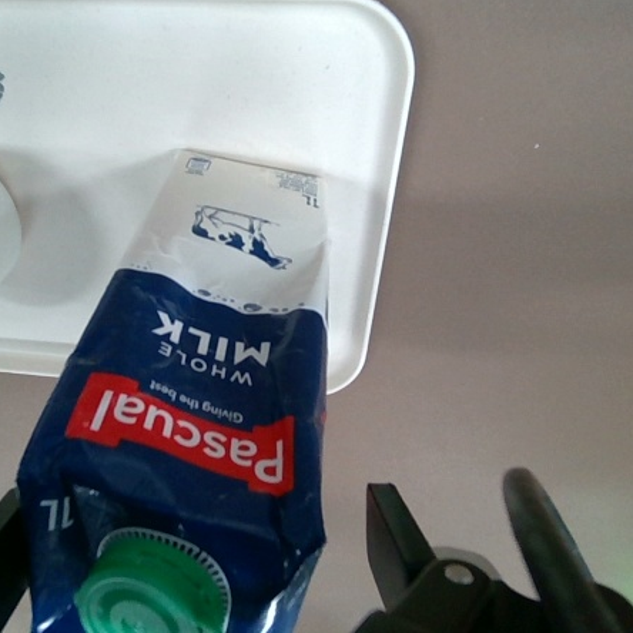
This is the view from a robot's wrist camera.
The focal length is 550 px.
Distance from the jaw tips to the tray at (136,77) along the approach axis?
0.107 meters
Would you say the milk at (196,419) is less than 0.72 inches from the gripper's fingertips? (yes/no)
no
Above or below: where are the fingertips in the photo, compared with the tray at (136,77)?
below
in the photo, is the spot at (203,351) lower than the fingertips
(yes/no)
no
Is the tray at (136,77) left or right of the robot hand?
left
